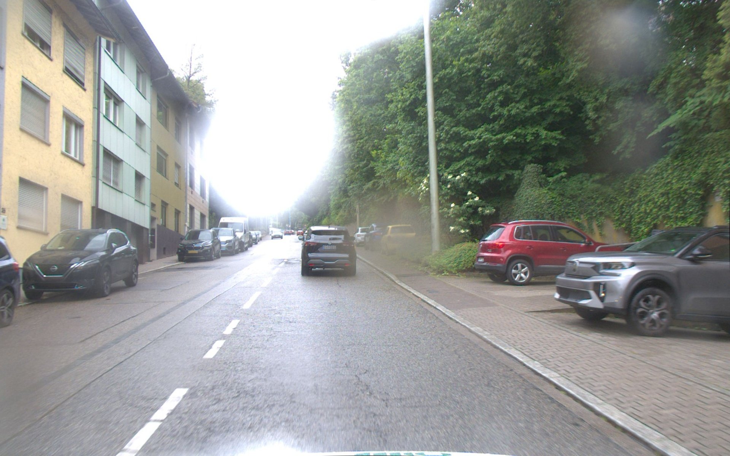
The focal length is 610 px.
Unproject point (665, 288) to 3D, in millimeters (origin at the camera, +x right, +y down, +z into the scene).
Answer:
(4224, 882, 8798)

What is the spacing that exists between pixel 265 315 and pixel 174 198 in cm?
2809

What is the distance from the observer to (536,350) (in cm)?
775

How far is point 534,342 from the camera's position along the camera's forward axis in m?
8.22

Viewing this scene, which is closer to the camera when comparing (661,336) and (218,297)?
(661,336)

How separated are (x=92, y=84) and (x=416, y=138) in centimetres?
1272

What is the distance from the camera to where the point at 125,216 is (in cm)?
2737

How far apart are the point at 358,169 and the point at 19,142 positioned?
35697 millimetres

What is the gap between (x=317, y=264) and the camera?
63.6 ft

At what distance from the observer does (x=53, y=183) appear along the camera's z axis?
19.9 metres

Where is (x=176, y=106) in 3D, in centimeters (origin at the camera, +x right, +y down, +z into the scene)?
(-1212, -697, 3825)

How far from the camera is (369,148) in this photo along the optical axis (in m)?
49.5

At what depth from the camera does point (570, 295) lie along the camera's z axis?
30.8 feet

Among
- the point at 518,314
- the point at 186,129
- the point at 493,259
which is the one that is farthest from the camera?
the point at 186,129

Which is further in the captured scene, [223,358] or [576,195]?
[576,195]

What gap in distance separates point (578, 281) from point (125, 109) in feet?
78.8

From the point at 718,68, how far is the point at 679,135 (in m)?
2.01

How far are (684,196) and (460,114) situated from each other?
31.3 feet

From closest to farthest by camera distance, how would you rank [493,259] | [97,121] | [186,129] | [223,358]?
[223,358] → [493,259] → [97,121] → [186,129]

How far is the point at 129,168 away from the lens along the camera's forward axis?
92.4 feet

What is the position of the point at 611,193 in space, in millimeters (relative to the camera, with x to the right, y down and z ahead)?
(7855, -950, 20024)

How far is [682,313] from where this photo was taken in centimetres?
860

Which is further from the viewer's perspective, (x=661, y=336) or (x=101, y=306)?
(x=101, y=306)
